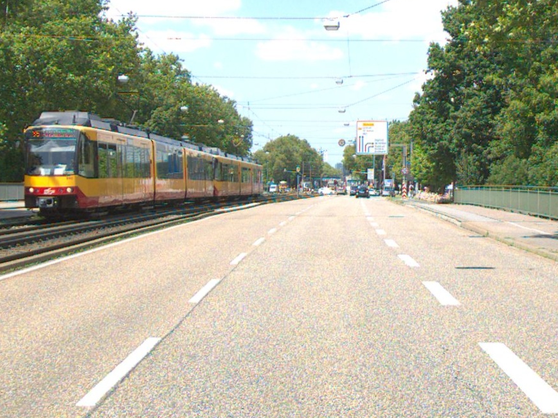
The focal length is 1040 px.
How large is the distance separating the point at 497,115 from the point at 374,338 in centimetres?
6594

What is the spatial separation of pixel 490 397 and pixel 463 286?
7.80 m

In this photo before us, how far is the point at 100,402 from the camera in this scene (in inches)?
282

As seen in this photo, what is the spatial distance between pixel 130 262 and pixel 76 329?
8.43m

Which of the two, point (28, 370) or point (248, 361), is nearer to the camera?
point (28, 370)

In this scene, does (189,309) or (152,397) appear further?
(189,309)

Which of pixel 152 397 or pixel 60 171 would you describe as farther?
pixel 60 171

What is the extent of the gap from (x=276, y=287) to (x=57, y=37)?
6249cm

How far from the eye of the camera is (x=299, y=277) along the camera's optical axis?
1637cm

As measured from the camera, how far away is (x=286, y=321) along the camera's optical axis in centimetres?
1116

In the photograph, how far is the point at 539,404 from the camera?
7202 millimetres

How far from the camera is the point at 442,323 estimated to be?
37.0ft

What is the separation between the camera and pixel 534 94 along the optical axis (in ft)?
214

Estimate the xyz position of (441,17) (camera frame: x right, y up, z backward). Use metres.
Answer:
(12.51, 14.00, -78.72)

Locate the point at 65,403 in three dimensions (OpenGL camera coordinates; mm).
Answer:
(-1412, -1231, -7031)

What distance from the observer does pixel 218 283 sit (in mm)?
15281

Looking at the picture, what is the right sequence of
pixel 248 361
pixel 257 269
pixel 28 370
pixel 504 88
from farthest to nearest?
pixel 504 88, pixel 257 269, pixel 248 361, pixel 28 370

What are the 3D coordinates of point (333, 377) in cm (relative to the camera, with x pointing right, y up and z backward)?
(42, -124, -802)

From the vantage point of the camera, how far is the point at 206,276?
16314 millimetres

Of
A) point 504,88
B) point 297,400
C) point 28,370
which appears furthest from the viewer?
point 504,88

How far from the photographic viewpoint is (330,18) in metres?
43.8

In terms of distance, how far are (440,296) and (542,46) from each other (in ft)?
189

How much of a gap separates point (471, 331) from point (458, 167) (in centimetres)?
6317
